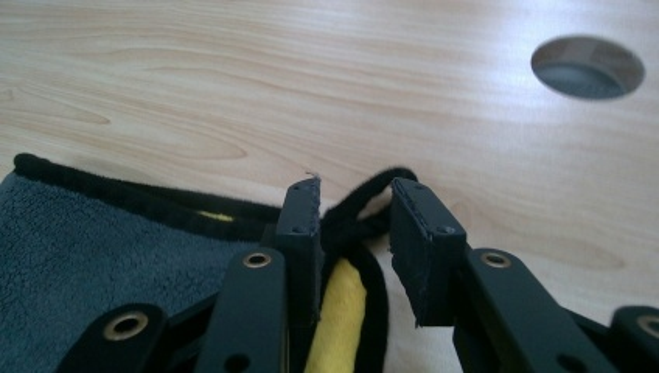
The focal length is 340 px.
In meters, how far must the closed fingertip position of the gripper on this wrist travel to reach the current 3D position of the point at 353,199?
0.03

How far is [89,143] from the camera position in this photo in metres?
0.20

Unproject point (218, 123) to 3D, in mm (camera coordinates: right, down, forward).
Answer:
(-62, -36, 192)

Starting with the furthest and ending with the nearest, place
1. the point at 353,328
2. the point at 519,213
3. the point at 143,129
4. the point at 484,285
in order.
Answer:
the point at 143,129 → the point at 519,213 → the point at 353,328 → the point at 484,285

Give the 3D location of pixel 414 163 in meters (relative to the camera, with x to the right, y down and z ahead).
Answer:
(0.040, -0.011, 0.158)

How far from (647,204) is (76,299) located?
0.23 metres

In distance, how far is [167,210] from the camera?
0.16m

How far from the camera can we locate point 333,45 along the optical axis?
0.21 m

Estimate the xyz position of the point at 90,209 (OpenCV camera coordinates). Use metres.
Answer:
(-0.120, 0.011, 0.170)

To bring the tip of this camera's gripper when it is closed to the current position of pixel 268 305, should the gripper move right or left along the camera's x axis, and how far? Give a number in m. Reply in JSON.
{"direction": "left", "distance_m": 0.020}

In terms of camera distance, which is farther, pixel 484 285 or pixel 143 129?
pixel 143 129

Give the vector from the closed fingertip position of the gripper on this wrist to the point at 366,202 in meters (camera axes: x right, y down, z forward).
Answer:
(0.007, -0.002, 0.030)

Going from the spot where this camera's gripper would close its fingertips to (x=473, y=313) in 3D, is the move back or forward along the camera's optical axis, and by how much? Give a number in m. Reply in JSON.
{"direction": "back", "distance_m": 0.043}

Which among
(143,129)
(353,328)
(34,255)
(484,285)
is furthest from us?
(143,129)

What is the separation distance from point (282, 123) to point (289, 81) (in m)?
0.03

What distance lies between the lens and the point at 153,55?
0.24m

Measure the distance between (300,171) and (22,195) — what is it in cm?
15.0

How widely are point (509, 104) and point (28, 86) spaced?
320 millimetres

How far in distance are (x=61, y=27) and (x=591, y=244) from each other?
15.61 inches

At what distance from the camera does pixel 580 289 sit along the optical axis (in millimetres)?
119

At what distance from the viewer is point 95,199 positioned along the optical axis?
0.566 ft

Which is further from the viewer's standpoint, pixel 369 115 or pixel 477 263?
pixel 369 115

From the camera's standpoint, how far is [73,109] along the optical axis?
222mm

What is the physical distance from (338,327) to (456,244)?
0.05 metres

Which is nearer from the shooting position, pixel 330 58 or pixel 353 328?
pixel 353 328

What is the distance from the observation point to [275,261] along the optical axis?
7.2cm

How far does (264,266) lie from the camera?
0.07 meters
